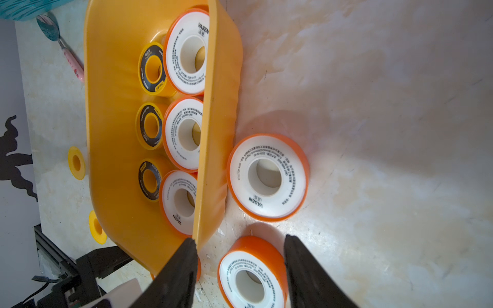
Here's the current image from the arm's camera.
If the orange sealing tape roll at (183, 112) slid a bit leftward in the camera's view, would the room between it and the gripper become larger or smaller?
=> larger
In the camera view, which side of the orange sealing tape roll, left or right, faces toward the gripper?
=> right
